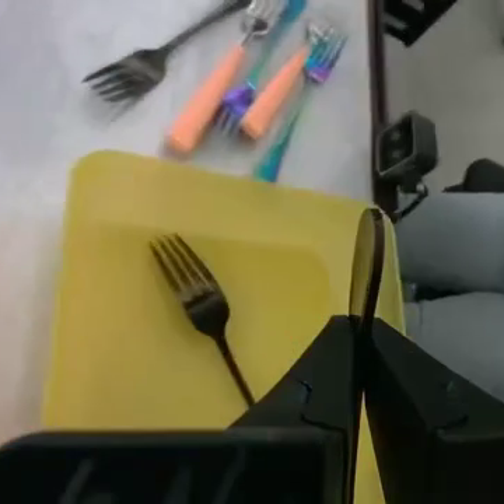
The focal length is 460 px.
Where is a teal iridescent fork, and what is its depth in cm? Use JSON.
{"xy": [322, 58], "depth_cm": 39.5}
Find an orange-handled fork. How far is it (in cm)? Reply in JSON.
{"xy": [182, 130], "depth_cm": 29.9}
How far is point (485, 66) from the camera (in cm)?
229.7
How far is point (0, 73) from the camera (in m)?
0.261
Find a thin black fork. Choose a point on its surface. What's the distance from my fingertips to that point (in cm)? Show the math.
Where the fingertips would meet: at (358, 335), depth ≈ 11.0 cm
Thin black fork: at (192, 282), depth ≈ 27.2 cm
Ahead = object depth − fingertip depth = 27.2 − 11.0 = 16.2 cm
Right of the fingertips ≈ -8.4 cm
Down from the fingertips ≈ -0.4 cm
Total distance = √(ahead² + right² + down²) = √(16.2² + (-8.4)² + (-0.4)²) = 18.3 cm
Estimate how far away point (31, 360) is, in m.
0.228
